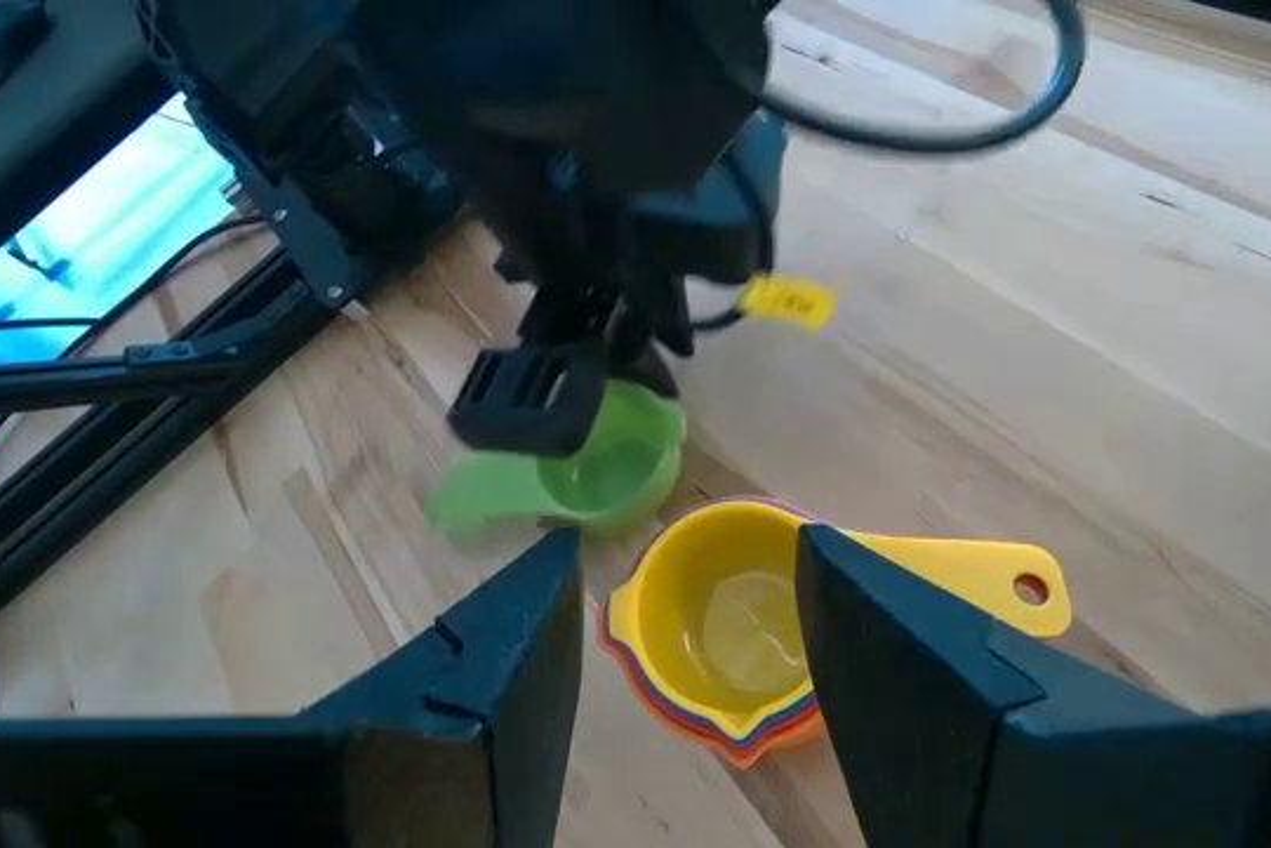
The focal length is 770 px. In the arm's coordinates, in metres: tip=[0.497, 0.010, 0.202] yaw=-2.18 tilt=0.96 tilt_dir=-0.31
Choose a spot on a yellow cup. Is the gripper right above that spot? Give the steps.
Yellow cup: at (697, 615)
Where the gripper would land: (882, 755)
Error right in the picture ~ -0.053 m
Error up in the picture ~ 0.045 m
Picture right, in the arm's axes = (cos(yaw), sin(yaw)) = (cos(-2.18), sin(-2.18)) = (-0.572, -0.820)
Picture up, in the arm's axes = (-sin(yaw), cos(yaw)) = (0.820, -0.572)
Move = error right * picture right + error up * picture up = -0.053 * (-0.572, -0.820) + 0.045 * (0.820, -0.572) = (0.067, 0.018) m
New position = tip + move = (0.497, 0.010) + (0.067, 0.018) = (0.564, 0.028) m
Length of the move = sqrt(0.067**2 + 0.018**2) = 0.069 m
Lined up (within 0.02 m)? 0.069 >= 0.02, so no
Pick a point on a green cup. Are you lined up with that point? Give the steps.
Green cup: at (603, 486)
Where the gripper would land: (882, 755)
Error right in the picture ~ -0.100 m
Error up in the picture ~ 0.115 m
Picture right, in the arm's axes = (cos(yaw), sin(yaw)) = (cos(-2.18), sin(-2.18)) = (-0.572, -0.820)
Picture up, in the arm's axes = (-sin(yaw), cos(yaw)) = (0.820, -0.572)
Move = error right * picture right + error up * picture up = -0.100 * (-0.572, -0.820) + 0.115 * (0.820, -0.572) = (0.151, 0.016) m
New position = tip + move = (0.497, 0.010) + (0.151, 0.016) = (0.648, 0.026) m
Length of the move = sqrt(0.151**2 + 0.016**2) = 0.152 m
Lined up (within 0.02 m)? 0.152 >= 0.02, so no
